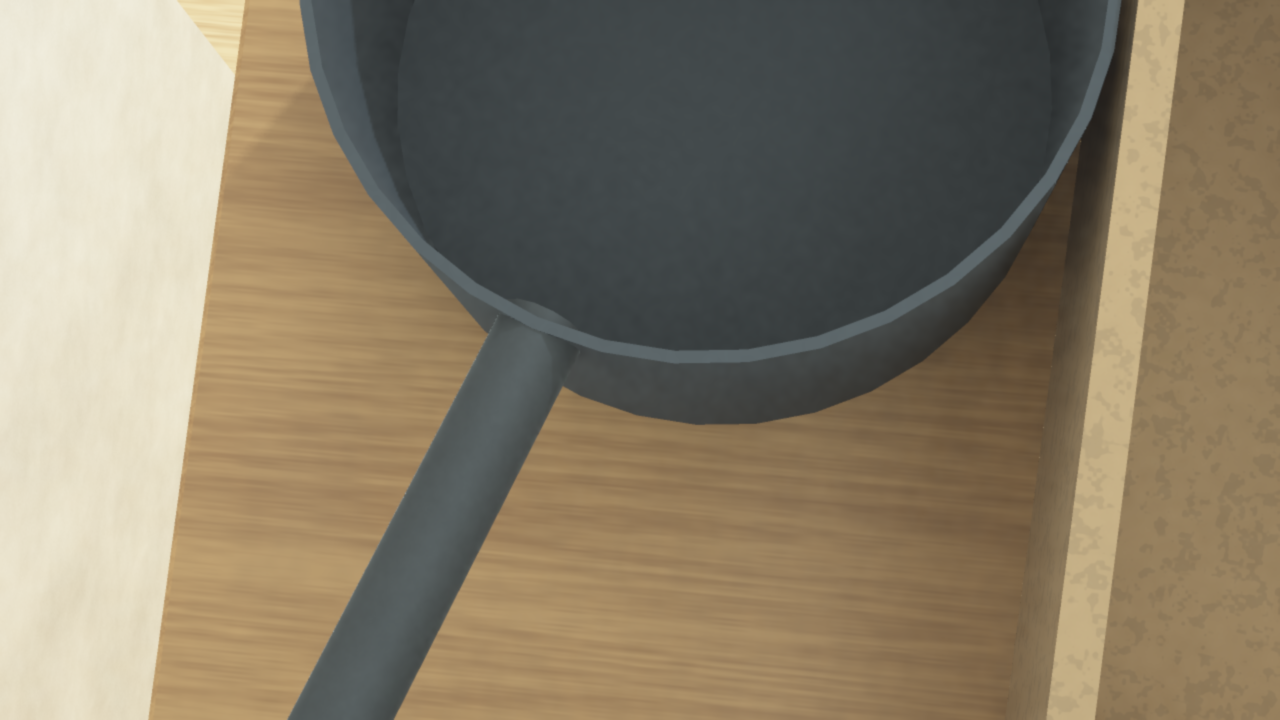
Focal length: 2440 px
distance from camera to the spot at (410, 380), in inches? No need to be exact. About 27 in.
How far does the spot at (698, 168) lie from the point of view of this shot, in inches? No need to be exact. About 27 in.
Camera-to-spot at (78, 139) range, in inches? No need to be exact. About 46 in.
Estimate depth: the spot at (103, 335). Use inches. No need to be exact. About 48 in.
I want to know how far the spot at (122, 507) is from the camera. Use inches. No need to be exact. About 51 in.
